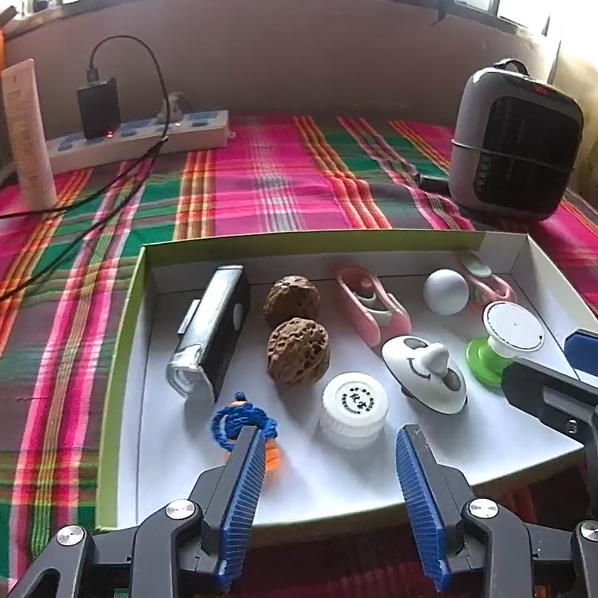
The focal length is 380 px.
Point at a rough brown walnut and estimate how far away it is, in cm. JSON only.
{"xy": [297, 354], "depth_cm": 15.7}
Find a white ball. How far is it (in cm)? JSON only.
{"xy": [445, 290], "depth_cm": 20.4}
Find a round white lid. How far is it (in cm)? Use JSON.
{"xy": [514, 329], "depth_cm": 17.0}
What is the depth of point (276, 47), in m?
0.43
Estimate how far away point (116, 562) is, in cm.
6.2
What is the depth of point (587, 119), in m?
0.54
